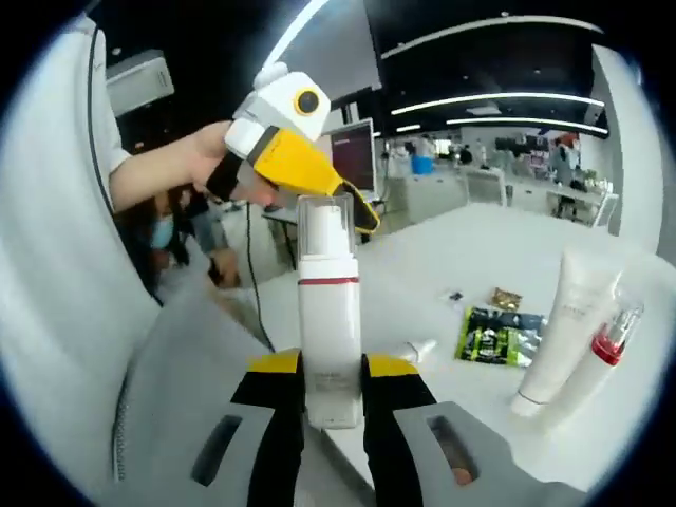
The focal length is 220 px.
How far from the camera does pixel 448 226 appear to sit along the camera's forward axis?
0.738 meters

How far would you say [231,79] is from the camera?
7.452ft

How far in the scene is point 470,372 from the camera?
0.216 meters

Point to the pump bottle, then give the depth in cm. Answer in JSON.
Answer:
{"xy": [325, 306], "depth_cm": 10.0}

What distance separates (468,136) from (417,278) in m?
5.508

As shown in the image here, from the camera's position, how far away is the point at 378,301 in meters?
0.409

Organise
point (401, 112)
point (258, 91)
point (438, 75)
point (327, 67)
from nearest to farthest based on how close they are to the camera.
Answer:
1. point (258, 91)
2. point (327, 67)
3. point (438, 75)
4. point (401, 112)

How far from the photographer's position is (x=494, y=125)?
3.404 m

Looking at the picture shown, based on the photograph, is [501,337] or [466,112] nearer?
[501,337]

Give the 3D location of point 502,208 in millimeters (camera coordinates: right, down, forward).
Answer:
(841, -229, 876)

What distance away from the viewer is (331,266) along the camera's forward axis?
0.330 feet

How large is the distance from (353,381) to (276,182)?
101mm

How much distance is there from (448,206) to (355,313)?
276.2 centimetres

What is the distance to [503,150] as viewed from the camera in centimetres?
346.7

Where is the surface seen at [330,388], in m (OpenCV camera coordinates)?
(-0.002, 0.065, 0.095)

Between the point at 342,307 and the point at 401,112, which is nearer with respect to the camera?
the point at 342,307

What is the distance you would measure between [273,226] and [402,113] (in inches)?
189.90

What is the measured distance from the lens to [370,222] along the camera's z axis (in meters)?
0.116
